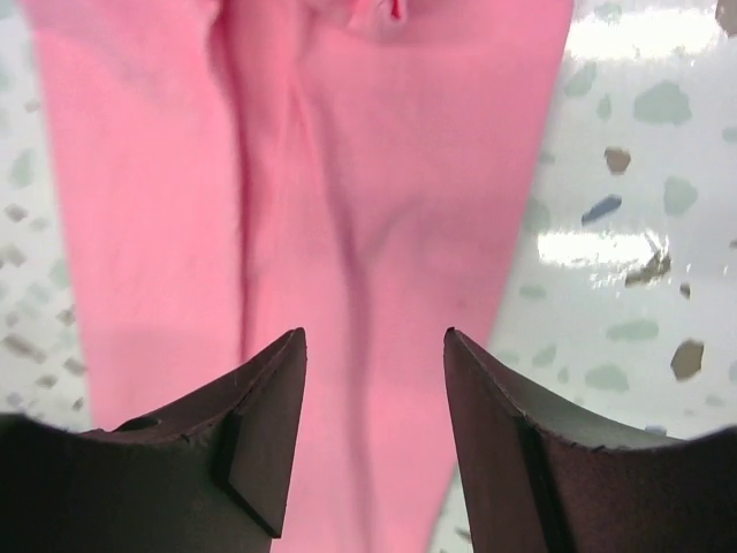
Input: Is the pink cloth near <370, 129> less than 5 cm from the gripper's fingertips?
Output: no
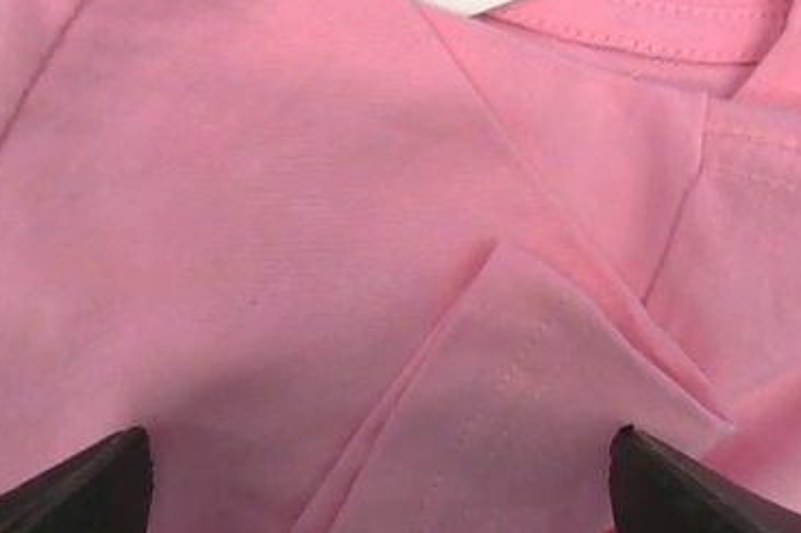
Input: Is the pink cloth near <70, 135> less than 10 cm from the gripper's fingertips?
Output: yes
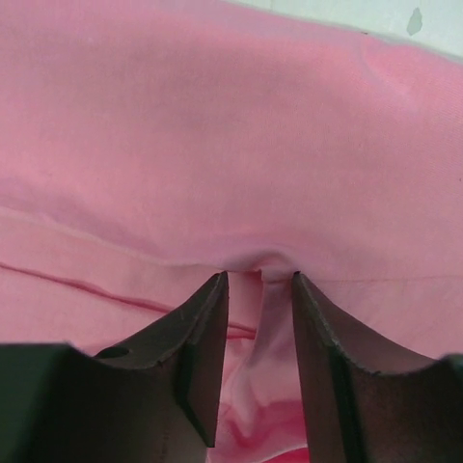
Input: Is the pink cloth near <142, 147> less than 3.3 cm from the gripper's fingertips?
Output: no
